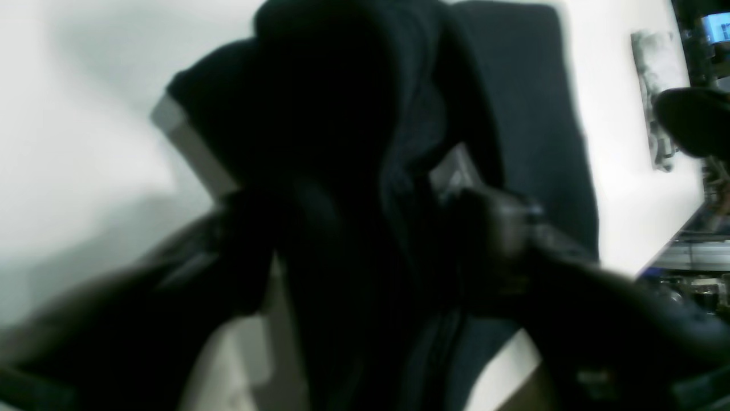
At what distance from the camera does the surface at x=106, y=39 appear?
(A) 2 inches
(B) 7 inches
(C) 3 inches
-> (C)
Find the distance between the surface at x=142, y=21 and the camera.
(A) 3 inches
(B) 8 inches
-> (A)
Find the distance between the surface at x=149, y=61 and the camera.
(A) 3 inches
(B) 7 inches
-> (A)
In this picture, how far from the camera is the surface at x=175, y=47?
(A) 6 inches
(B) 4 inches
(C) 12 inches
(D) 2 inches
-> (B)
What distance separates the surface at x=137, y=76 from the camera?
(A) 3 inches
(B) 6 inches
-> (A)
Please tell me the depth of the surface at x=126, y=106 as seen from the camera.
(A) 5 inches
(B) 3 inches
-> (B)
